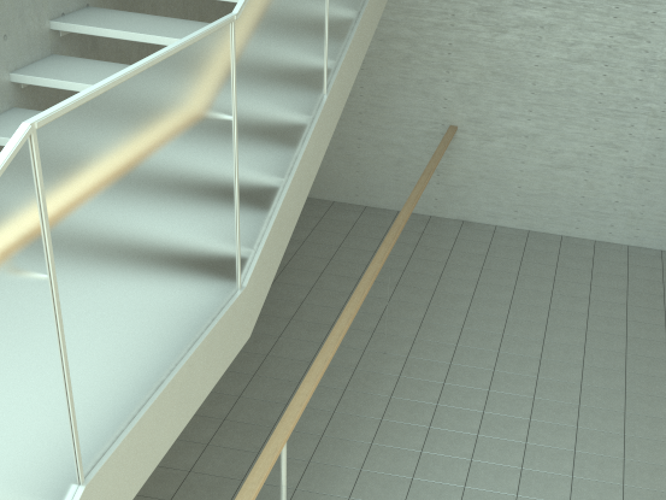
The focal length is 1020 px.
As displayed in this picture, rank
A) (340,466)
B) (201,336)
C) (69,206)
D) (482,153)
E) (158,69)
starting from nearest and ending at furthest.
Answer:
(69,206)
(158,69)
(201,336)
(340,466)
(482,153)

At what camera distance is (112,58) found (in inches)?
272

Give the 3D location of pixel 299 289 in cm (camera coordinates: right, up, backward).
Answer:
(-28, -32, -868)

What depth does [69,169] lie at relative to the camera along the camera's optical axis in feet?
9.51

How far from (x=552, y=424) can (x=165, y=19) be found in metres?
3.32

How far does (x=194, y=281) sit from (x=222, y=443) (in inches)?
107

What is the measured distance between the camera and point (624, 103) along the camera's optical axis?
976 centimetres

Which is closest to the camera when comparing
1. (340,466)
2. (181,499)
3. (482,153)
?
(181,499)

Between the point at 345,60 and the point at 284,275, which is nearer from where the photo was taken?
the point at 345,60

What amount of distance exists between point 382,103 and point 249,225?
5.99 meters

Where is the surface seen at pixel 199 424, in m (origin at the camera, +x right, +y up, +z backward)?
(-0.86, -1.08, -6.61)

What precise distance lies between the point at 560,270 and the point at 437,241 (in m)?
1.19

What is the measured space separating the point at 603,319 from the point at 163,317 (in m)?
5.61

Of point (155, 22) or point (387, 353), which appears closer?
point (155, 22)

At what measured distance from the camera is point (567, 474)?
20.5ft

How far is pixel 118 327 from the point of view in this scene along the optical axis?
3.26 meters

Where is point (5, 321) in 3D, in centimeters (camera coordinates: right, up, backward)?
(-78, -18, -260)

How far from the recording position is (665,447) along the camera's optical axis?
260 inches

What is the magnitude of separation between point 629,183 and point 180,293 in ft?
23.2

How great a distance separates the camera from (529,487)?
6082 millimetres

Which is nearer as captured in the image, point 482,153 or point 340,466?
point 340,466

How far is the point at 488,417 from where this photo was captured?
6.87 m

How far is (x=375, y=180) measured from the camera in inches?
416
